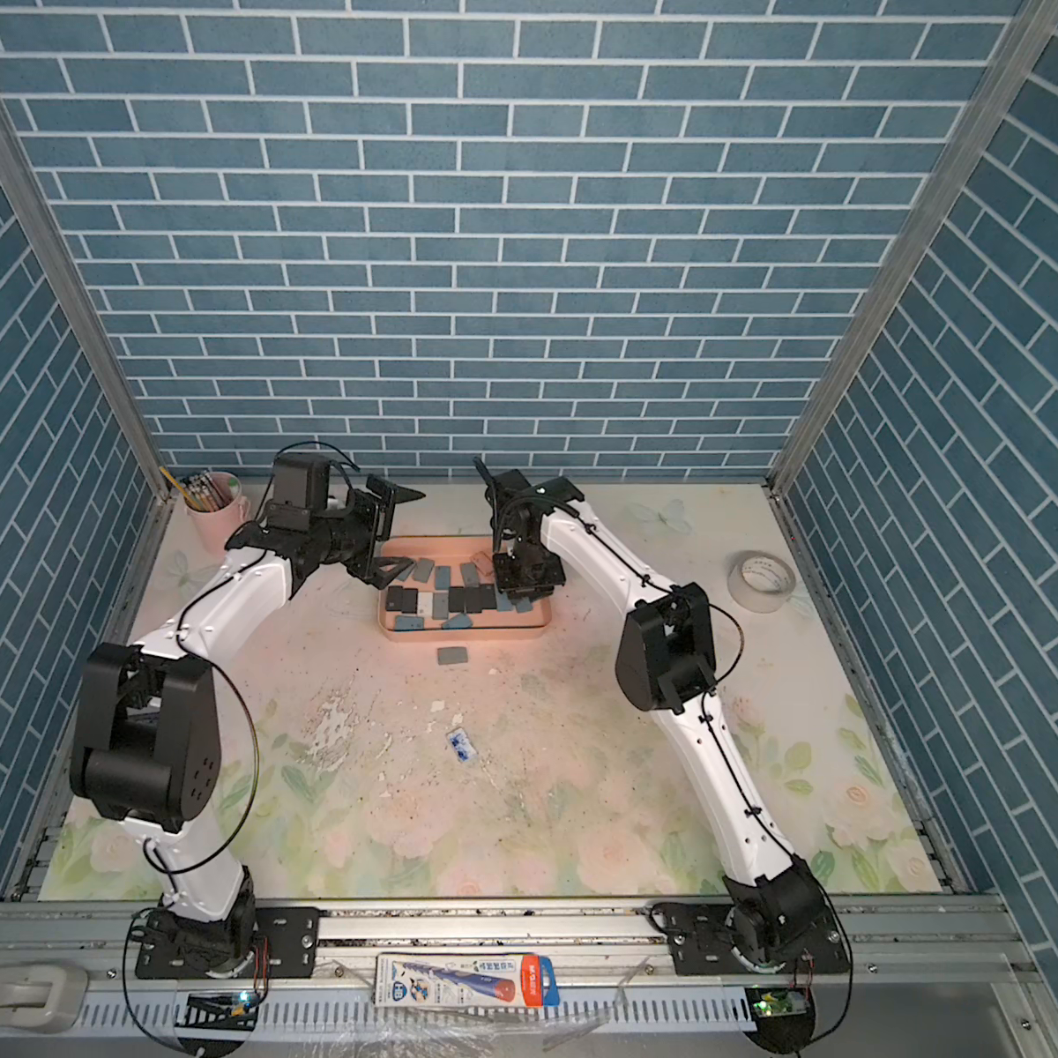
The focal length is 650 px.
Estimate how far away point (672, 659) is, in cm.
70.0
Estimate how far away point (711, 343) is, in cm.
105.0
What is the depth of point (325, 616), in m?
1.05
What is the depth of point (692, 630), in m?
0.68
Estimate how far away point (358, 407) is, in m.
1.14
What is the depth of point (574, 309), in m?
1.00
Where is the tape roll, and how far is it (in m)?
(761, 583), 1.096 m
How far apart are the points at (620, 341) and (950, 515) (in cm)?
51.7
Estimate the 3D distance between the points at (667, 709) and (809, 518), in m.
0.69
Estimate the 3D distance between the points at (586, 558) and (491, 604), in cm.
32.7
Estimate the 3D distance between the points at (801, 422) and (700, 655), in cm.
68.2
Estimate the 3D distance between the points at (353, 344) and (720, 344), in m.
0.59
